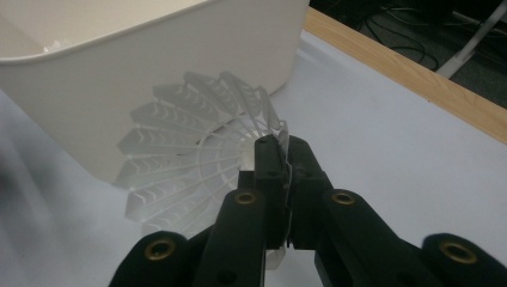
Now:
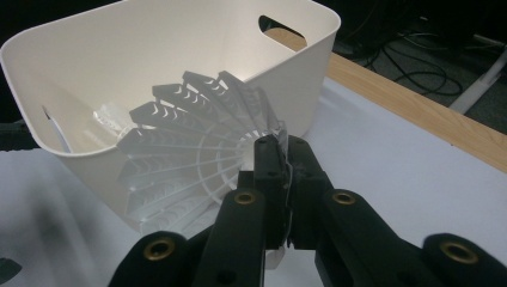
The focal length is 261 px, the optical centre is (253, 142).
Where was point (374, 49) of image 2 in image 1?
[358, 22]
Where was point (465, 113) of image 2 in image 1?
hidden
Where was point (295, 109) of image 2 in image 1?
[273, 51]
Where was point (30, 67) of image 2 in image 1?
out of view
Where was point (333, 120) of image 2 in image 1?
[312, 74]
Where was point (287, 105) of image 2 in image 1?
[263, 44]
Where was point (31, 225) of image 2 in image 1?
out of view
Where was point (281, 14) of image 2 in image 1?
out of view
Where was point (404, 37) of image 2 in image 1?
[387, 11]
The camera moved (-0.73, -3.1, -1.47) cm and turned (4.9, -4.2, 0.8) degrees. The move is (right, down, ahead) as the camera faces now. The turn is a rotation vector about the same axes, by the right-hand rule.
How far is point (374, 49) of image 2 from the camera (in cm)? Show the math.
Match in image 1: (358, 22)
Lens distortion: small
Without the rotation = (358, 22) rotated by (-4.9, 4.2, -0.8) degrees = (375, 43)
Shift in y = 43 - 49 = -6 px, too small to triangulate
Depth ≈ 153.2 cm
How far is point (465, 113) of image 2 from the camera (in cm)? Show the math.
Match in image 1: hidden, so can't triangulate
Depth ≈ 121.4 cm
